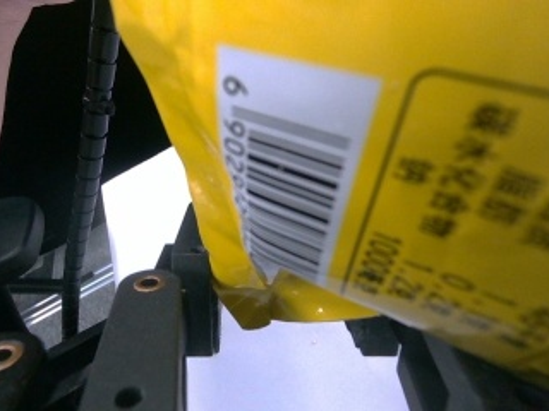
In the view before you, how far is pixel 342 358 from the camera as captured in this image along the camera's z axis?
19.7cm

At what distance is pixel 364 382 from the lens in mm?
186

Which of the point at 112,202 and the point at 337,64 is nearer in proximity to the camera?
the point at 337,64

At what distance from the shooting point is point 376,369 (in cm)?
18.8

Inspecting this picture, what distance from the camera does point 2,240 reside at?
243 mm

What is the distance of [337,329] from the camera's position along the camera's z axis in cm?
20.8

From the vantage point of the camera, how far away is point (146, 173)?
367 millimetres

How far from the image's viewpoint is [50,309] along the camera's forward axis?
119.7 centimetres

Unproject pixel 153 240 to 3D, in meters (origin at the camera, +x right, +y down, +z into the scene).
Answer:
(-0.099, 0.029, 0.298)

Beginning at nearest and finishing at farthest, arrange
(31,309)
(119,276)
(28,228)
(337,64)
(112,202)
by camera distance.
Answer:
(337,64) < (28,228) < (119,276) < (112,202) < (31,309)

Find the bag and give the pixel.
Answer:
[433,129]

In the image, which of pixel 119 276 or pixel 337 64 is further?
pixel 119 276

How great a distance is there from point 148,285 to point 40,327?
1.367m

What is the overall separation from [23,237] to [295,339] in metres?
0.197

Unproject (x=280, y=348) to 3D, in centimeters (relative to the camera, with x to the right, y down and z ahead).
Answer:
(0.3, 8.0, 20.9)

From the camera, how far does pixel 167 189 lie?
33.9 centimetres

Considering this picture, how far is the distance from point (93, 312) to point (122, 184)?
3.189ft

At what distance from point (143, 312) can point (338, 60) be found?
50 millimetres
